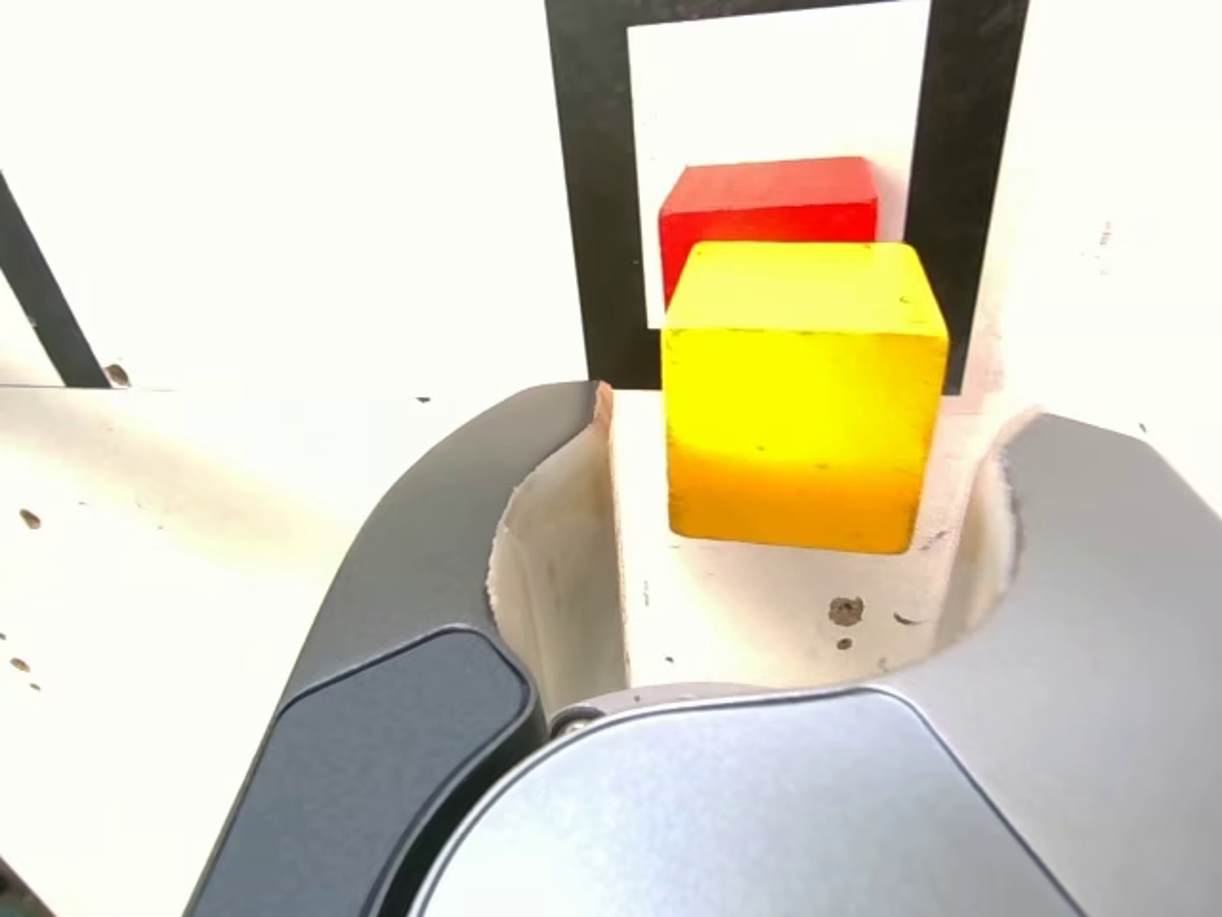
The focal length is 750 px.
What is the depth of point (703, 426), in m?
0.115
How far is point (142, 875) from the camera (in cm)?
48.8
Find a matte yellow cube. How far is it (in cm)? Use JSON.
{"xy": [804, 352], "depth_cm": 10.6}
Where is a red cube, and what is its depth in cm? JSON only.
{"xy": [804, 199], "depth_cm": 13.8}
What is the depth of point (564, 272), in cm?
19.5
